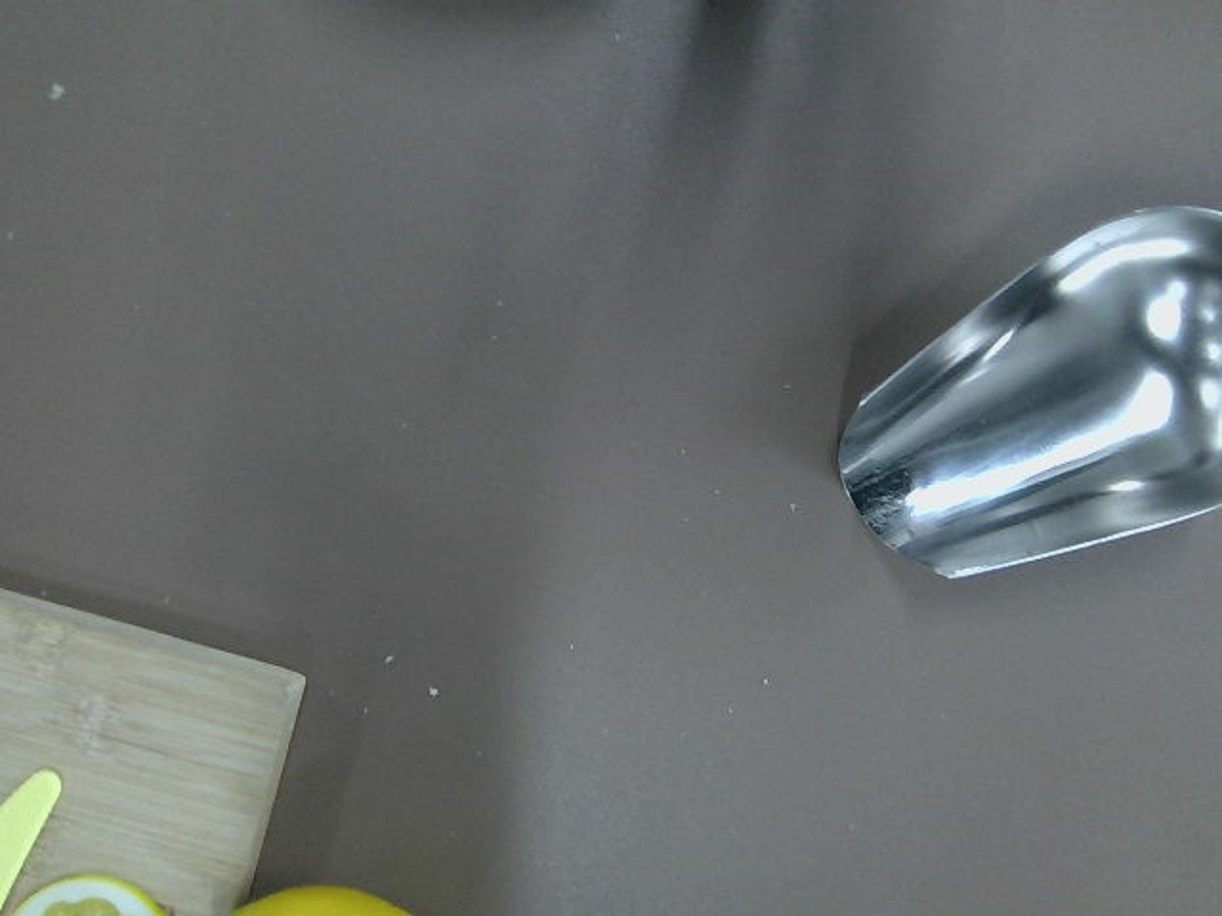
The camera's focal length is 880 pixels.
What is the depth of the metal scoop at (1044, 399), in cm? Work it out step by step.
Real span: about 9.3 cm
Opposite edges: (1013, 282), (1084, 547)
Apparent span = sqrt((1084 - 1013)^2 + (547 - 282)^2) = 274 px
Depth = focal length * real span / apparent span = 880 * 9.3 / 274 = 29.9 cm
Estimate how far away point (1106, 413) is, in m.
0.289
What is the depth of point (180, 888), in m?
0.301
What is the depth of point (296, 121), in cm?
31.0
